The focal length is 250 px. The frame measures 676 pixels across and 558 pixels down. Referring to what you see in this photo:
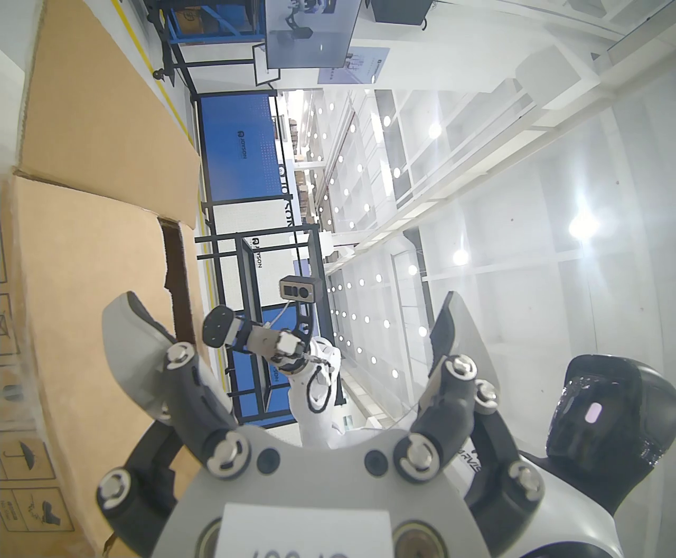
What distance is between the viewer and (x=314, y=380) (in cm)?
42.1

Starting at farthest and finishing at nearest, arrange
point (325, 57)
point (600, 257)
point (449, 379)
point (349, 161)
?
point (349, 161) > point (600, 257) > point (325, 57) > point (449, 379)

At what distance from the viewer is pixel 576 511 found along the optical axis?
11.55 inches

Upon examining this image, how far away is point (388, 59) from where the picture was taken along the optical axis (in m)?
2.749

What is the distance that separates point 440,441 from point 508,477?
0.027 m

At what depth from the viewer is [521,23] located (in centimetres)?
256.1

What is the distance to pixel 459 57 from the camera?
280.3cm

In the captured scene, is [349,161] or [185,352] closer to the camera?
[185,352]

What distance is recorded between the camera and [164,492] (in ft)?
0.230

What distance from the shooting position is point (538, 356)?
4.420 metres

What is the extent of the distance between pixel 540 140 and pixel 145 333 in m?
5.695

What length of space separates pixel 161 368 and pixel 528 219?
220.24 inches

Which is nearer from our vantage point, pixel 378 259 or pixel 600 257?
pixel 600 257

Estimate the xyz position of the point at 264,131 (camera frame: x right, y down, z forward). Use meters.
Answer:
(-0.739, -1.928, 3.152)

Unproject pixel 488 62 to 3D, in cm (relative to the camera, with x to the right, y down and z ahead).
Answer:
(204.6, -274.1, 290.4)

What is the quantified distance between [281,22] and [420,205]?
380.7 centimetres

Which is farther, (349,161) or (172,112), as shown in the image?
(349,161)

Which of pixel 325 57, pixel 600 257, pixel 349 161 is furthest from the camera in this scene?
pixel 349 161

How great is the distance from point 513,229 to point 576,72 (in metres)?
2.304

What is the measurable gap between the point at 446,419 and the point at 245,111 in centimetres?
388.3

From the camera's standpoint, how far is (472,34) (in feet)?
8.461

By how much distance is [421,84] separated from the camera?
3156mm

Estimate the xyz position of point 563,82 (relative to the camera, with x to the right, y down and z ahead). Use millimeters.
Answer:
(3056, -2561, 2871)
